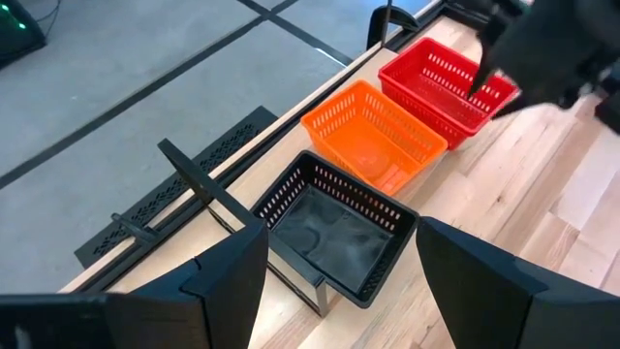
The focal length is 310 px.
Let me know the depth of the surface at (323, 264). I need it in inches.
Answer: About 14.8 in.
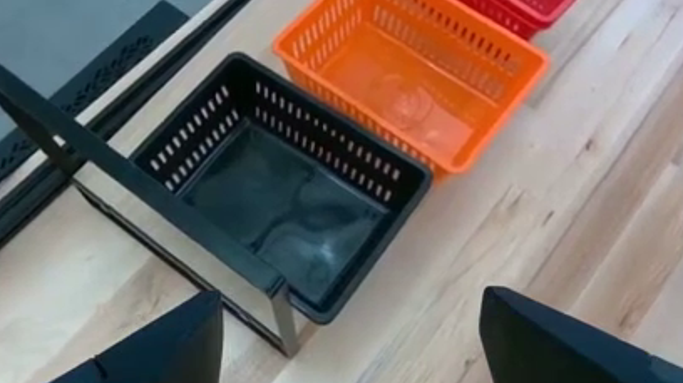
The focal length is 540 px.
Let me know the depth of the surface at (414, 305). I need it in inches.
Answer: About 15.8 in.
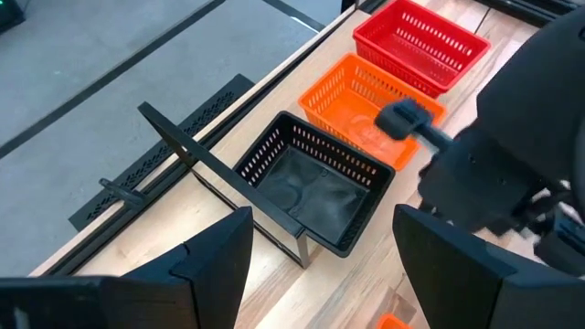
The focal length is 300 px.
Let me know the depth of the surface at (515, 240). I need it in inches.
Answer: About 15.2 in.
